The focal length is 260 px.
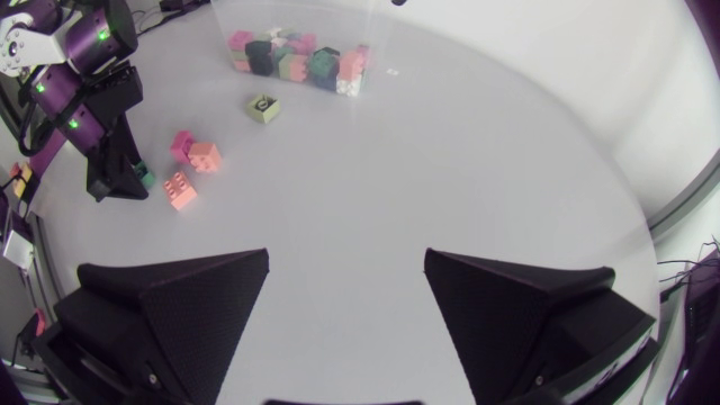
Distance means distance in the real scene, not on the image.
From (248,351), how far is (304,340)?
0.054 metres

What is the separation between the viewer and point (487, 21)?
0.449 meters

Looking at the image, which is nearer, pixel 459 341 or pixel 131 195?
pixel 459 341

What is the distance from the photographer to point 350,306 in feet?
0.705

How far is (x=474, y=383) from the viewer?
0.057 m

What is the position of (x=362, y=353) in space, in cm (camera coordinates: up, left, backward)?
(-14.5, -1.1, -19.2)

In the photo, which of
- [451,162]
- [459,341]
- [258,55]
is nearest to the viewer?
[459,341]

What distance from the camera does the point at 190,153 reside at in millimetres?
254

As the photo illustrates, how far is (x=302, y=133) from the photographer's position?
0.317 meters

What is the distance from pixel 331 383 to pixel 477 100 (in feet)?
1.503

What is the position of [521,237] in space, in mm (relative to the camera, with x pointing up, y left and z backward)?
(-59, -211, -260)

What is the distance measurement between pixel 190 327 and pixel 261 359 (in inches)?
7.08

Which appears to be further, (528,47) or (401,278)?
(528,47)

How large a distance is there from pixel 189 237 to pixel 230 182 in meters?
0.079

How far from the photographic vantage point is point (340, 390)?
0.172 meters

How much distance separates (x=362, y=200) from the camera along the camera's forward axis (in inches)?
10.72

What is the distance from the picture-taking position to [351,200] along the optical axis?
0.271 metres

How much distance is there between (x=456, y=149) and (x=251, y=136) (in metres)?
0.272

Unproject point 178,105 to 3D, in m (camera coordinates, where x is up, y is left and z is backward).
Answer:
(0.141, 0.287, -0.342)

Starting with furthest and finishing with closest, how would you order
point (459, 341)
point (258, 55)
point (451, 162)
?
point (258, 55) → point (451, 162) → point (459, 341)

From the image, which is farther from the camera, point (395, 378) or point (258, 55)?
point (258, 55)

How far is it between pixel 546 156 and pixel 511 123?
0.283 feet

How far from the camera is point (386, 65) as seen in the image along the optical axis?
16.44 inches
